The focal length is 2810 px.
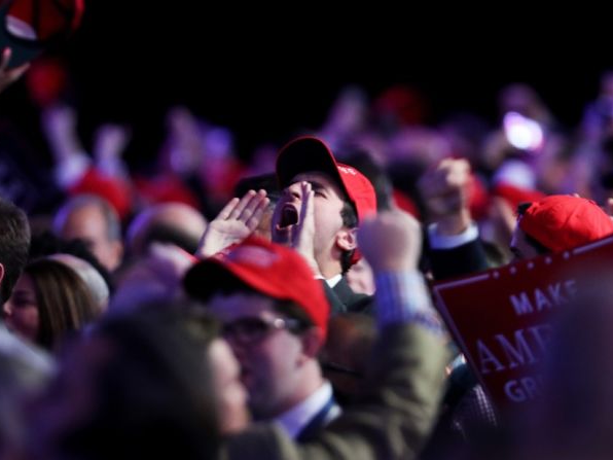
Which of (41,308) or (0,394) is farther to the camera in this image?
(41,308)

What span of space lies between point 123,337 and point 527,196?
36.4 ft

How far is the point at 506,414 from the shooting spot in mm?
8348

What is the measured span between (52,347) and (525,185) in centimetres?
936

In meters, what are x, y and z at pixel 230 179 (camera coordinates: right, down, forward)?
(-0.75, -0.50, 27.79)

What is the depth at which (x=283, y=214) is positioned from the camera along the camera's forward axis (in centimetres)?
1053

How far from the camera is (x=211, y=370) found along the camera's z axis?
5.96 metres

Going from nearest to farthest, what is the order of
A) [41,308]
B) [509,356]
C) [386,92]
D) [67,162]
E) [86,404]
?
[86,404], [509,356], [41,308], [67,162], [386,92]

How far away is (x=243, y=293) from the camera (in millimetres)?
7534

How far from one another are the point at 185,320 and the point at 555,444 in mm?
1054

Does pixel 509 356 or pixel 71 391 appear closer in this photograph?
pixel 71 391

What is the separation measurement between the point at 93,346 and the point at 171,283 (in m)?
2.07

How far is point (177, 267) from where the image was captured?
7916 mm

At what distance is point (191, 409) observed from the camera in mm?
5702

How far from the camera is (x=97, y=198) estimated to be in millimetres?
17350

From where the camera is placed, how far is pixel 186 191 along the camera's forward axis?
78.4 ft

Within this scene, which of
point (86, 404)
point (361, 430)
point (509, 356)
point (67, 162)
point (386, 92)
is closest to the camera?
point (86, 404)

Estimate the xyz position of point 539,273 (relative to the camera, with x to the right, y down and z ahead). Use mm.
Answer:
(698, 130, 8443)

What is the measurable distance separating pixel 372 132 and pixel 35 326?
1944cm

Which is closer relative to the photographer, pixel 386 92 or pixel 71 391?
pixel 71 391

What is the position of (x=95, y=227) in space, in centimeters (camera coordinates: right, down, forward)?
(-123, -1, 1640)

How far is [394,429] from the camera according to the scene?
6.94 metres

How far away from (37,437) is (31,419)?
0.05m
